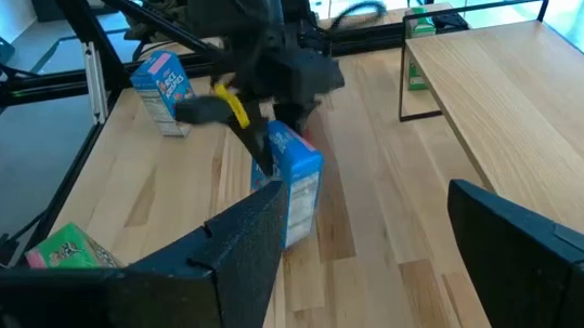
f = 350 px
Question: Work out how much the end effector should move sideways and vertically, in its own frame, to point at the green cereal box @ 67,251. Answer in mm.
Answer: Left by 252 millimeters, then down by 151 millimeters

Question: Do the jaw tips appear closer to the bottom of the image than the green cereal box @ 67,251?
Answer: No

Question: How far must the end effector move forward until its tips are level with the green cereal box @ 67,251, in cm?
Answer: 15.6 centimeters

